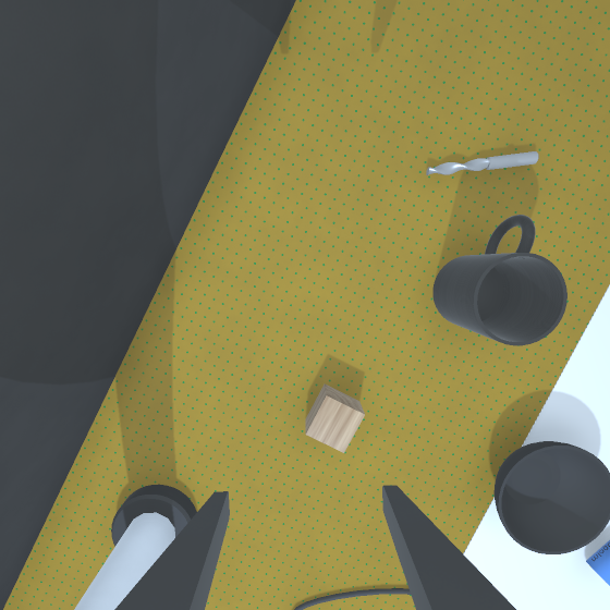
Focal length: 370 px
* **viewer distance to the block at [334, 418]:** 0.370 m
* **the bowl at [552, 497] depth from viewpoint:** 0.411 m
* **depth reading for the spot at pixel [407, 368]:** 0.402 m
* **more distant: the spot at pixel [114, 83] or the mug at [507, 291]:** The mug at [507, 291]
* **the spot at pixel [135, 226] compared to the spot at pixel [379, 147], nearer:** The spot at pixel [135, 226]
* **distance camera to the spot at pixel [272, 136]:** 0.375 m
